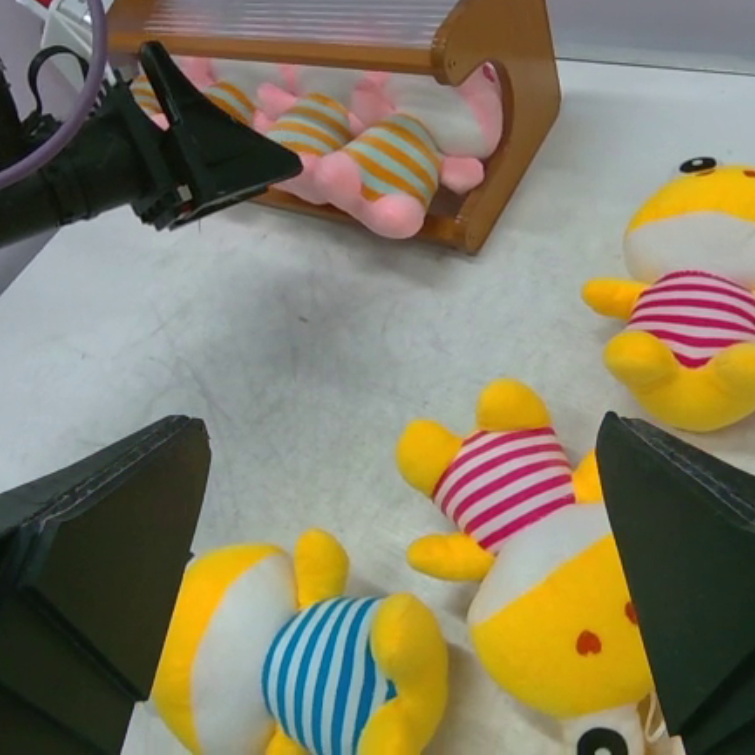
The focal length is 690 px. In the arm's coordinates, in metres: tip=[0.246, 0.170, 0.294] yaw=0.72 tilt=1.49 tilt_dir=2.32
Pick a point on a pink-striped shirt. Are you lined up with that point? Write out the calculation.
Pink-striped shirt: pixel (508, 480)
Spot straight below the gripper: (554, 629)
Offset right in the image ~ -0.017 m
Offset up in the image ~ 0.080 m
Image right, in the arm's axes = (cos(yaw), sin(yaw)) = (cos(0.72), sin(0.72)) = (0.752, 0.659)
Image up, in the arm's axes = (-sin(yaw), cos(yaw)) = (-0.659, 0.752)
Move = offset right * image right + offset up * image up = -0.017 * (0.752, 0.659) + 0.080 * (-0.659, 0.752) = (-0.066, 0.049) m
Target = tip + move = (0.246, 0.170) + (-0.066, 0.049) = (0.180, 0.219) m
Distance to move = sqrt((-0.066)**2 + 0.049**2) = 0.082 m
Lined up (within 0.02 m)? 0.082 >= 0.02, so no
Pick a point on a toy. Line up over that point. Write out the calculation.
Toy: pixel (726, 250)
Spot straight below the gripper: (554, 629)
Offset right in the image ~ 0.126 m
Offset up in the image ~ 0.203 m
Image right, in the arm's axes = (cos(yaw), sin(yaw)) = (cos(0.72), sin(0.72)) = (0.752, 0.659)
Image up, in the arm's axes = (-sin(yaw), cos(yaw)) = (-0.659, 0.752)
Move = offset right * image right + offset up * image up = 0.126 * (0.752, 0.659) + 0.203 * (-0.659, 0.752) = (-0.039, 0.236) m
Target = tip + move = (0.246, 0.170) + (-0.039, 0.236) = (0.207, 0.406) m
Distance to move = sqrt((-0.039)**2 + 0.236**2) = 0.239 m
Already lined up (within 0.02 m)? 0.239 >= 0.02, so no
